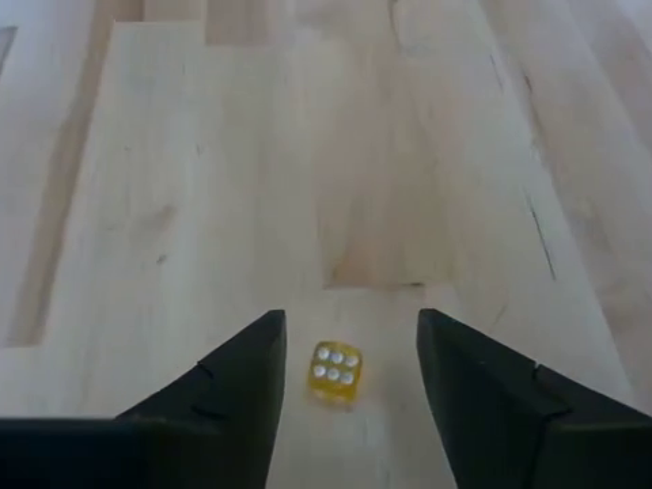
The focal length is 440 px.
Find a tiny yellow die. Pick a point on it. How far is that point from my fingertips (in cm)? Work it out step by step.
Where the fingertips would meet: pixel (355, 325), depth ≈ 11.0 cm
Tiny yellow die: pixel (336, 360), depth ≈ 13.3 cm
Ahead = object depth − fingertip depth = 13.3 − 11.0 = 2.3 cm
Right of the fingertips ≈ -0.4 cm
Down from the fingertips ≈ 1.5 cm
Total distance = √(ahead² + right² + down²) = √(2.3² + (-0.4)² + 1.5²) = 2.8 cm
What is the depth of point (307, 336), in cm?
13.6
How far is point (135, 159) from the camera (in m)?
0.168
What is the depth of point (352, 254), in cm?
15.0
